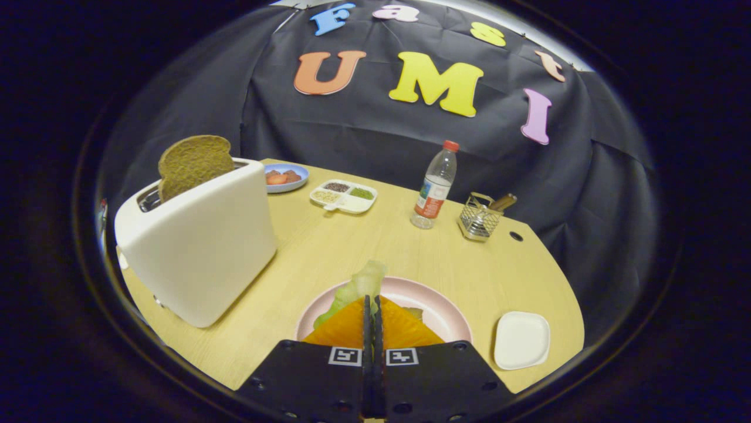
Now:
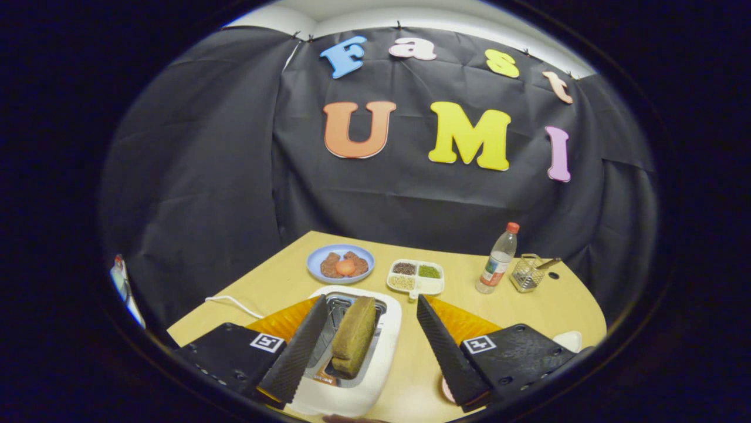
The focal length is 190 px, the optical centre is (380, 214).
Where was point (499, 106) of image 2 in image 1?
[473, 62]
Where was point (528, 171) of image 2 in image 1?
[498, 122]
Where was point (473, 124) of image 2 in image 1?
[440, 72]
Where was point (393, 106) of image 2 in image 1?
[363, 54]
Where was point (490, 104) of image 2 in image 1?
[462, 59]
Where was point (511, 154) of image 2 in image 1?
[480, 104]
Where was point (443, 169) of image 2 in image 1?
[403, 107]
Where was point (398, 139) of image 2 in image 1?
[362, 80]
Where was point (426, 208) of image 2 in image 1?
[379, 143]
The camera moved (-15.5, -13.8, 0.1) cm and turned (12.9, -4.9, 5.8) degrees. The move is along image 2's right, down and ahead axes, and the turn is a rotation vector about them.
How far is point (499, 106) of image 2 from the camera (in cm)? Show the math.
In image 1: (473, 62)
Lens distortion: too large to triangulate
Estimated depth ≈ 57.5 cm
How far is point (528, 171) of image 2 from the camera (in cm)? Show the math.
In image 1: (498, 122)
Lens distortion: too large to triangulate
Estimated depth ≈ 62.8 cm
